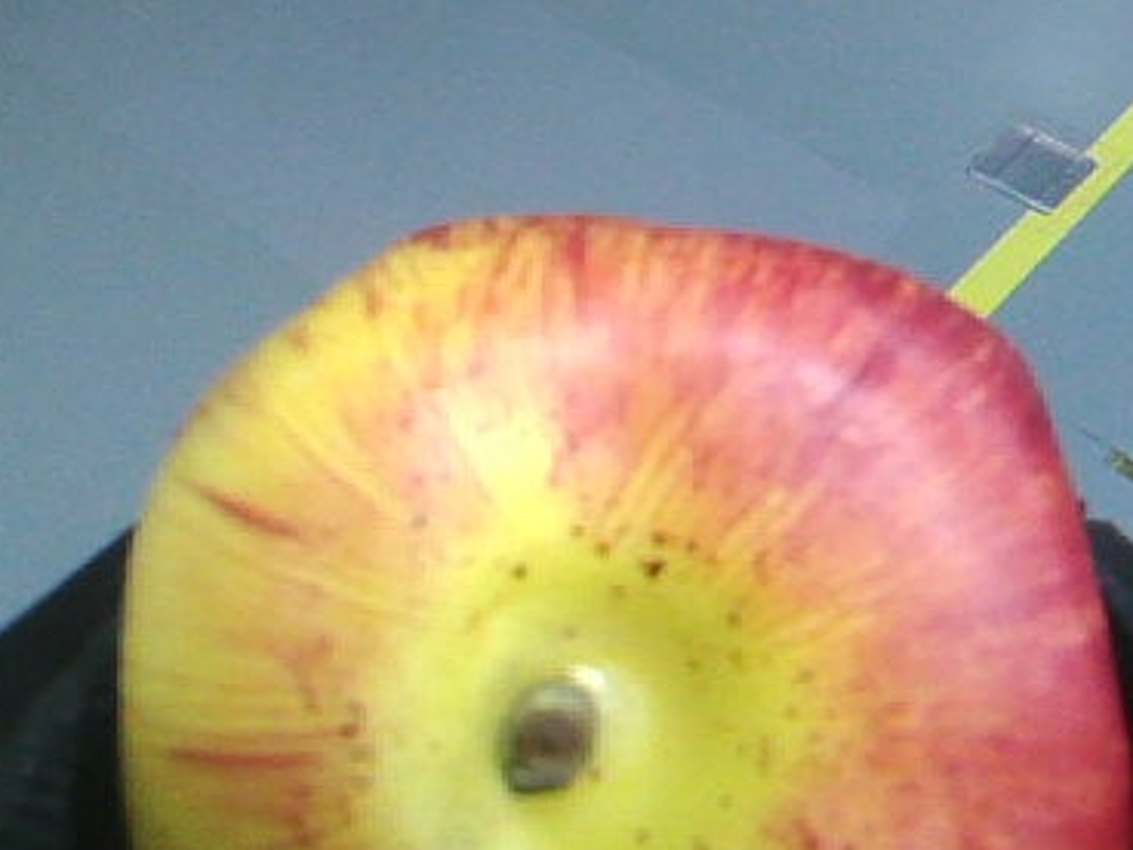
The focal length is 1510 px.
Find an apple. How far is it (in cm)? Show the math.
Pixel: (620, 629)
Endpoints: (124, 622), (1103, 622)
Size in the image = 1103 - 124 = 979 px
Real size ≈ 6.2 cm
Depth = focal length · real size / size in the image = 1510 · 6.2 / 979 = 9.6 cm
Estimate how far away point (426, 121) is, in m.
1.90
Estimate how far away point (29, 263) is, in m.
1.76
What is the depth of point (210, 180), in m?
1.85
